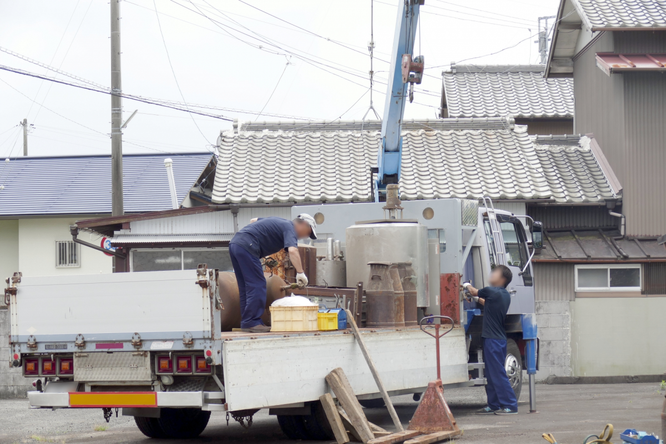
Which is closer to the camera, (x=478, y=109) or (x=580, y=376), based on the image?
(x=580, y=376)

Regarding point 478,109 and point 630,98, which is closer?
point 630,98

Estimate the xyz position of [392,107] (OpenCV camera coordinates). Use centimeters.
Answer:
(95, -185, 2625)

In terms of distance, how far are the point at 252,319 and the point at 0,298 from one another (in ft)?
97.3

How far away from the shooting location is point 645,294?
3244 cm

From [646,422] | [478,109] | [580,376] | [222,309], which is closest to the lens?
[222,309]

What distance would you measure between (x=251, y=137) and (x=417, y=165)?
4.55 meters

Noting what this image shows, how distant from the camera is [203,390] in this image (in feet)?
45.4

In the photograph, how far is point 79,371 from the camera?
1458 cm

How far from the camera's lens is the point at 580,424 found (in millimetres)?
18141

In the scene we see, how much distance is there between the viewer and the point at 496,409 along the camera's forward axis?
20.8 meters

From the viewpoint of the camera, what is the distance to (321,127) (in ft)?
128

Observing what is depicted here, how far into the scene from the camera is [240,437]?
59.1 feet

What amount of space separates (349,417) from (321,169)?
2006 cm

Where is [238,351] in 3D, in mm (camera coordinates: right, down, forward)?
(-786, 1072, 13516)

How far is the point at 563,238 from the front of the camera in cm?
3372

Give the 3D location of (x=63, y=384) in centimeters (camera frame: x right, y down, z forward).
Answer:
(-247, 149, 1494)

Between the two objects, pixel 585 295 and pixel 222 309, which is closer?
pixel 222 309

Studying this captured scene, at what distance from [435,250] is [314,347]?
5.26m

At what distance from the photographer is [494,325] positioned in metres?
20.5

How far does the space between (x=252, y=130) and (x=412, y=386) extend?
825 inches

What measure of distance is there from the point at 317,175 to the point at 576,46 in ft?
30.4

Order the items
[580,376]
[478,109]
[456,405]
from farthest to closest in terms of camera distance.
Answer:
[478,109] → [580,376] → [456,405]
